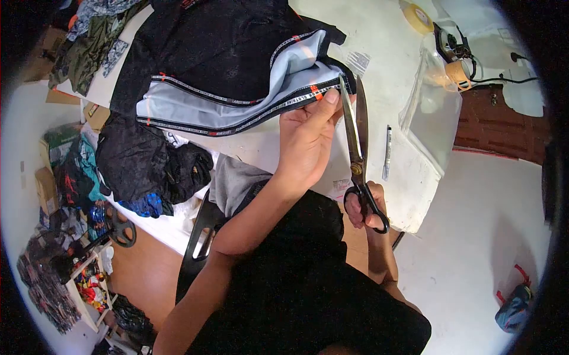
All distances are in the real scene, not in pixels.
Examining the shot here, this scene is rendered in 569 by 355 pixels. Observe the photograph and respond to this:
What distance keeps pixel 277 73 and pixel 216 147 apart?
22.8cm

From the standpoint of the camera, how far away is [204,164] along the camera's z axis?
1.014 m

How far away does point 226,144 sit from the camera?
364 millimetres

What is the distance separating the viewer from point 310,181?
0.225m

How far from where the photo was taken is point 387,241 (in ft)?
1.014

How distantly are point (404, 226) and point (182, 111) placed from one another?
67.4 cm

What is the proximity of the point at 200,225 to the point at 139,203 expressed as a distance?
31.01 inches

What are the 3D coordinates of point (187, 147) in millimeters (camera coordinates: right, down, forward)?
(-538, -219, 976)

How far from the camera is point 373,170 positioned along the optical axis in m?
0.402

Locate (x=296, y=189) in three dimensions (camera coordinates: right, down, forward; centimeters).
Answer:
(2.3, 0.7, 22.6)

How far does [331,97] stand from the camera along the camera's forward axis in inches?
6.55

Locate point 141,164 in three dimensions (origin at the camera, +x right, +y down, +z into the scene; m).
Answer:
(-0.844, -0.120, 0.887)

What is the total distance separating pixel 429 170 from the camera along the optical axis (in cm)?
42.5

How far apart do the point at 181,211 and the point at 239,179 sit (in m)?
0.837

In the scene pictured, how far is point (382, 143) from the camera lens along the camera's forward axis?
1.284ft

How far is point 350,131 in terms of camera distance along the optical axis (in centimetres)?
18.4
